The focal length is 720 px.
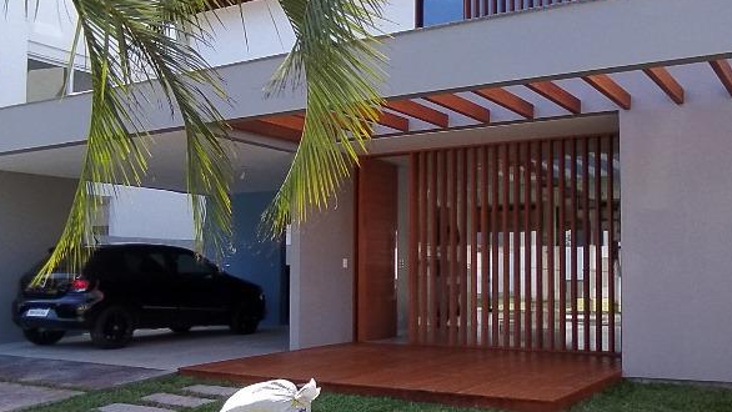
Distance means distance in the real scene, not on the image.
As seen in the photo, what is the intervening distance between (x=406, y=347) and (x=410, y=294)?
2.76 ft

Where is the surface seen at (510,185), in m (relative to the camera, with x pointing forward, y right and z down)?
(9.14, 1.89, -0.27)

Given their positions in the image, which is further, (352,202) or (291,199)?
(352,202)

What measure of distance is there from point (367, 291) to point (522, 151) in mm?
3111

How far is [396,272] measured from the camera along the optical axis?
11.3 m

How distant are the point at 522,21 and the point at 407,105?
1.85 m

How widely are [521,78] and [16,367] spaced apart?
21.8 feet

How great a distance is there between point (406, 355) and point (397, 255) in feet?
9.27

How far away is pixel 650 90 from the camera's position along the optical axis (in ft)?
21.6

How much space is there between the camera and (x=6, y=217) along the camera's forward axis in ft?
37.5

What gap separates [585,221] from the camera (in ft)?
28.0

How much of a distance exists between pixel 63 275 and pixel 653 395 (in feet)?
24.8

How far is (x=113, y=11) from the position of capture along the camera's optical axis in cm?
326

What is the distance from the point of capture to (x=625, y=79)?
638 cm

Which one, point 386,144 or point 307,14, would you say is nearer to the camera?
point 307,14

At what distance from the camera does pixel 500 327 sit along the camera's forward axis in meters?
9.20

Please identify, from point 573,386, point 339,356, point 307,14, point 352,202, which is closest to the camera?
point 307,14

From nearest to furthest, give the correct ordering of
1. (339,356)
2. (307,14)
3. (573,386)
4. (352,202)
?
(307,14) → (573,386) → (339,356) → (352,202)

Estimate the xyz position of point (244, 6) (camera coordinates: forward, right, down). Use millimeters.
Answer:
(11780, -1803, -3077)

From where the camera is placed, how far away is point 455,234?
9612 mm

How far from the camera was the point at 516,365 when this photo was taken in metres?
7.55

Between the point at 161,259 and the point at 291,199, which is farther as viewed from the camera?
the point at 161,259

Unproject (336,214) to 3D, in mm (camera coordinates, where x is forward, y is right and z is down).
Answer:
(10220, -354, 121)
